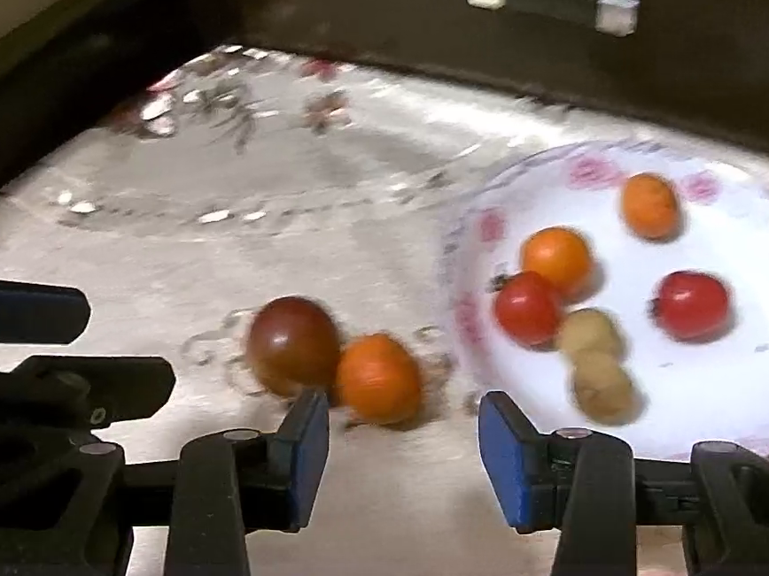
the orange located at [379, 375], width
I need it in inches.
1.3 in.
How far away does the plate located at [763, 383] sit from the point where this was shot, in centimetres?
24.0 cm.
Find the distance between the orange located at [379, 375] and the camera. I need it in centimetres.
24.2 cm.
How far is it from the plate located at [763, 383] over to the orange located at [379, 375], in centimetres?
15.8 cm.
